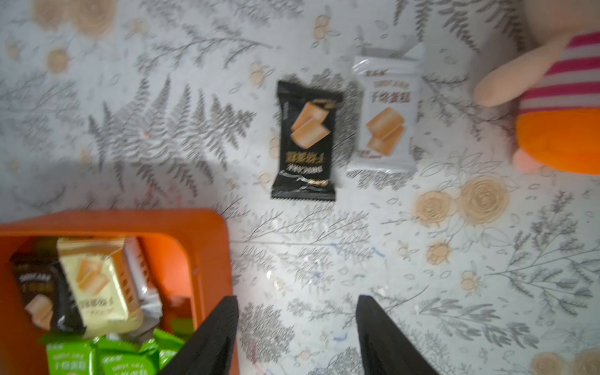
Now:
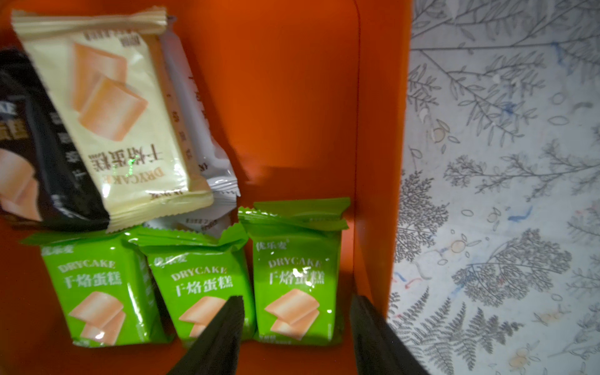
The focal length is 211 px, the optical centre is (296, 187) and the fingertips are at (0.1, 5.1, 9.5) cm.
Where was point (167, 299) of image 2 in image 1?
out of view
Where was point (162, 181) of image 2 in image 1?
[114, 314]
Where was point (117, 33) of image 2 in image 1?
[99, 254]
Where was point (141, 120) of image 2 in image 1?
[106, 287]
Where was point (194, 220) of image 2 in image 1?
[133, 332]
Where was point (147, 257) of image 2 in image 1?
[100, 356]
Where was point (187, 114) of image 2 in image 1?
[133, 277]
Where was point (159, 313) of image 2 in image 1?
out of view
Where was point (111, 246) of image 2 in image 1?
[83, 346]
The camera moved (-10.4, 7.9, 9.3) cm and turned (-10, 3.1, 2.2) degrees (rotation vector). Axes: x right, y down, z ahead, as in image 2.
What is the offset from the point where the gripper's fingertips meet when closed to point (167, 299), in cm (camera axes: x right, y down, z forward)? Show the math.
Match in image 1: out of view, so can't triangulate
Depth by eye ≈ 11.4 cm
Right of the camera ≈ -7.0 cm
Down from the camera ≈ 5.7 cm
Offset = (right, down, depth) − fingertips = (-7.0, 5.7, 11.4) − (0.1, 5.1, 9.5) = (-7.1, 0.6, 1.9) cm
Between the fingers? no
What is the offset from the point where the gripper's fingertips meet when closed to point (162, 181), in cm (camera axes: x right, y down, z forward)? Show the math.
Match in image 1: (114, 314)
Lens distortion: small, but non-square pixels can throw off triangulation
Depth by eye ≈ 9.6 cm
Right of the camera = (x − centre x) × depth / focal length = (162 − 296) × 9.6 / 211 = -6.1 cm
Down from the camera = (y − centre y) × depth / focal length = (181 − 187) × 9.6 / 211 = -0.3 cm
Offset = (right, down, depth) − fingertips = (-6.1, -0.3, 9.6) − (0.1, 5.1, 9.5) = (-6.2, -5.4, 0.1) cm
Between the fingers? no
